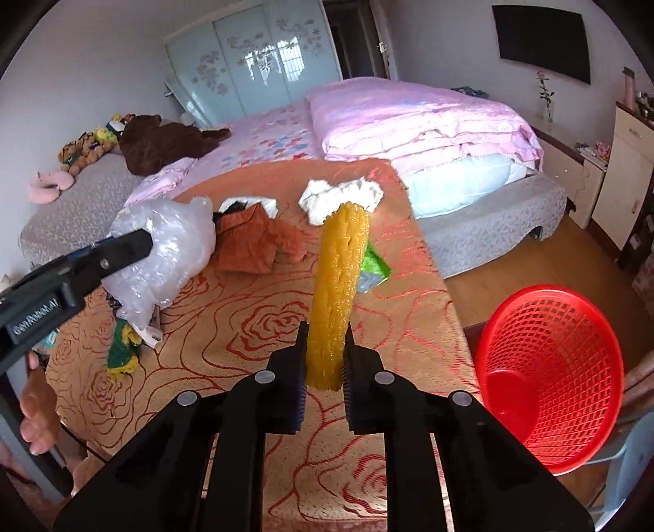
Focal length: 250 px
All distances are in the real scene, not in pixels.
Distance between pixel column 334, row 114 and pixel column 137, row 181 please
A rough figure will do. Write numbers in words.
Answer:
one hundred twenty-three centimetres
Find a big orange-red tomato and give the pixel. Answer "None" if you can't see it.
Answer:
None
